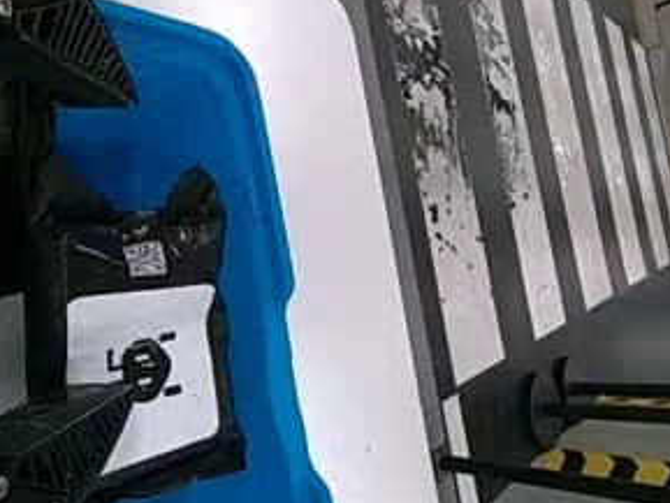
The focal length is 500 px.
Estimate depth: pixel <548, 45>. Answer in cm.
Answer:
315.3 cm.
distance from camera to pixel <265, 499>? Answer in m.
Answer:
0.222 m.
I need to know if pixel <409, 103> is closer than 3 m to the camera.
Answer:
Yes.
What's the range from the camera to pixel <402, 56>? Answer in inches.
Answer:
74.6 in.
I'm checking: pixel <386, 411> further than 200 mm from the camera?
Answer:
Yes.
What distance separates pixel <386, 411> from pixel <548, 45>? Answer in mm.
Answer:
3379 mm.
